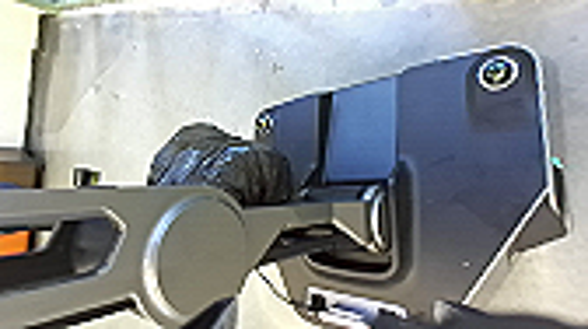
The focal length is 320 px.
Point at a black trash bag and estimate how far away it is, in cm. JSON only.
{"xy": [204, 159], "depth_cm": 53.8}
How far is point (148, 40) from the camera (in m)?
1.764
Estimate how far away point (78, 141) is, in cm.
244.5
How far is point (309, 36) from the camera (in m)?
1.031
